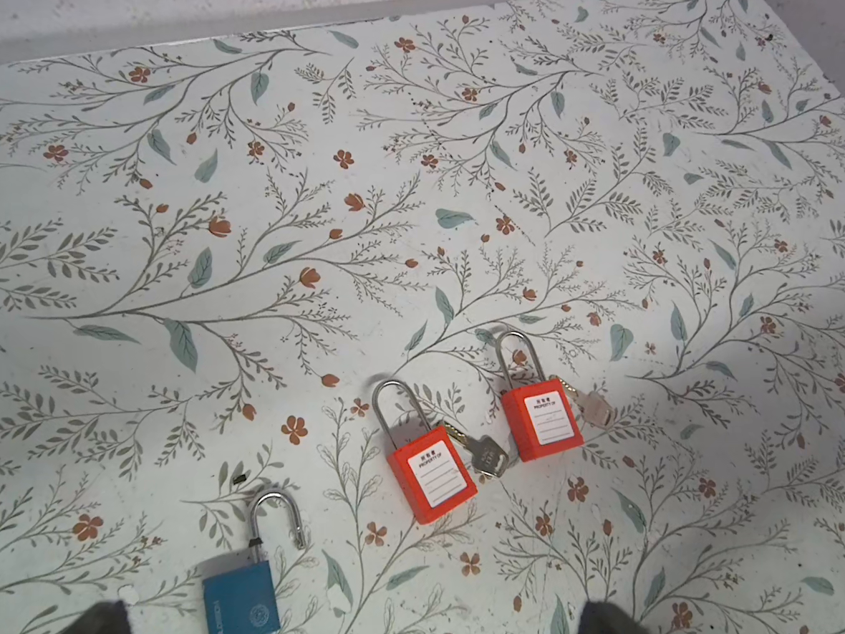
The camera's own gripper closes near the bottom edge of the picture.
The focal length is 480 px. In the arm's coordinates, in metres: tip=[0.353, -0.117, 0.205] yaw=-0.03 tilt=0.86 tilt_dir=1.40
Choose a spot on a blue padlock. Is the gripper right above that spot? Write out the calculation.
Blue padlock: pixel (241, 610)
Where the gripper would land: (293, 584)
Offset right in the image ≈ -0.028 m
Offset up in the image ≈ -0.010 m
Image right, in the arm's axes = (cos(yaw), sin(yaw)) = (cos(-0.03), sin(-0.03)) = (1.000, -0.030)
Image up, in the arm's axes = (-sin(yaw), cos(yaw)) = (0.030, 1.000)
Move = offset right * image right + offset up * image up = -0.028 * (1.000, -0.030) + (-0.010) * (0.030, 1.000) = (-0.028, -0.009) m
New position = tip + move = (0.353, -0.117) + (-0.028, -0.009) = (0.325, -0.126) m
Distance to move = sqrt((-0.028)^2 + (-0.009)^2) = 0.029 m
Lined up (within 0.02 m)? 0.029 >= 0.02, so no
